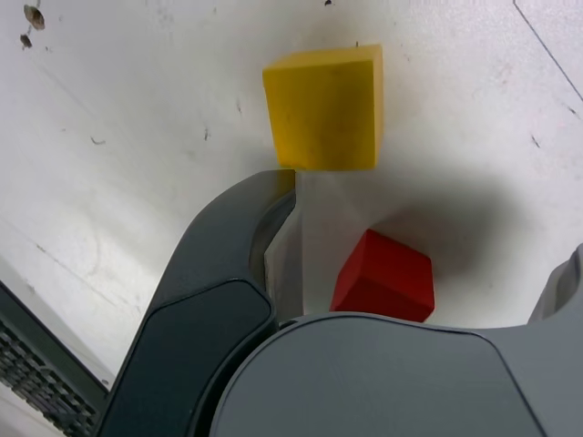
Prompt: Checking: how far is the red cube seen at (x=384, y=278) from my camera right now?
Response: 16.2 cm.

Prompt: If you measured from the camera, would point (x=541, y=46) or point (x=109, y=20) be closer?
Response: Point (x=541, y=46).

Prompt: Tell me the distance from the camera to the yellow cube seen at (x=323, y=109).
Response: 12.3 cm.

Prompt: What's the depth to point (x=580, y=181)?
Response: 15.0 cm.

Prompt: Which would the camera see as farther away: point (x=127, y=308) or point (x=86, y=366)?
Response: Point (x=86, y=366).

